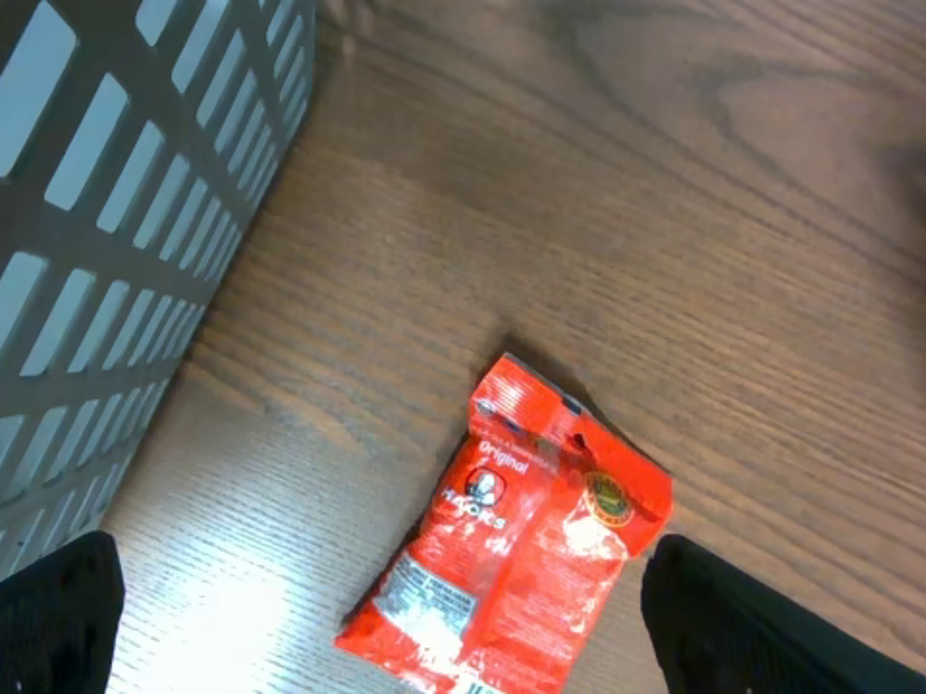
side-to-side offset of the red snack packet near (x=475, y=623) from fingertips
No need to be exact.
right 2 in
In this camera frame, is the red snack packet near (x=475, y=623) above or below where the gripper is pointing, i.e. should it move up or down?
down
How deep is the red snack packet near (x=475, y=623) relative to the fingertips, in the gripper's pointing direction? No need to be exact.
5 in
